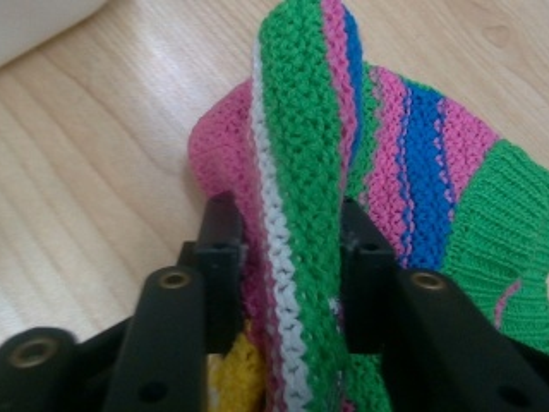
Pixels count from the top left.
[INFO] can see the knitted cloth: yes
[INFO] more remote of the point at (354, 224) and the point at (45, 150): point at (45, 150)
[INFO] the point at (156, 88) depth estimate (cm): 12.2
